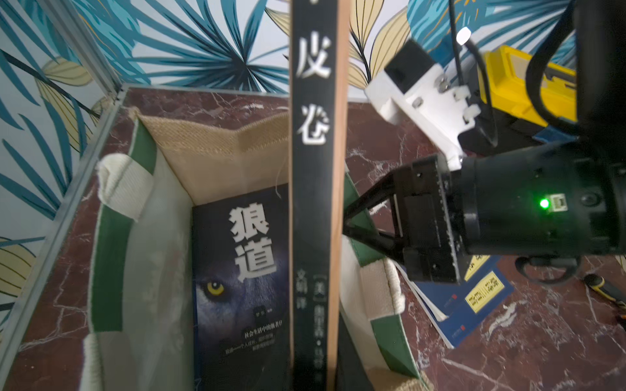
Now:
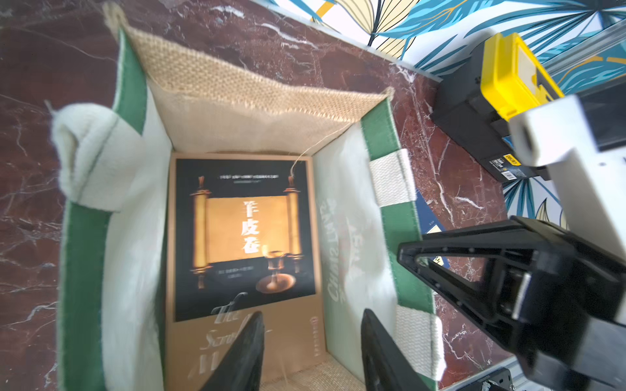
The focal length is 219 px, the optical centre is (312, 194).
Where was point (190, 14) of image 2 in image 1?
[227, 115]
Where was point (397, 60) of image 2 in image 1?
hidden
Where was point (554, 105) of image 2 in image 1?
[429, 75]
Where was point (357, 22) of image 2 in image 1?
[355, 86]
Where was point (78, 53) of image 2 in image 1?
hidden
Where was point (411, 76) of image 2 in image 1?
hidden
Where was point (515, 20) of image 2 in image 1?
[502, 36]
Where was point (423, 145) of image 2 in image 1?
hidden
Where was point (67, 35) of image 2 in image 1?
hidden
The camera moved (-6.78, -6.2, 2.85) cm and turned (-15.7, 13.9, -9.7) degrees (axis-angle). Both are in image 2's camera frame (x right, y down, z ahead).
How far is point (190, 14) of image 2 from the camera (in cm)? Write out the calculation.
In image 1: (227, 115)
Lens distortion: small, but non-square pixels can throw off triangulation
Depth by eye ~ 35.8 cm
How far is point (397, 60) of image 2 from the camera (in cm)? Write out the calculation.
In image 1: hidden, so can't triangulate
Depth by eye ~ 60.4 cm
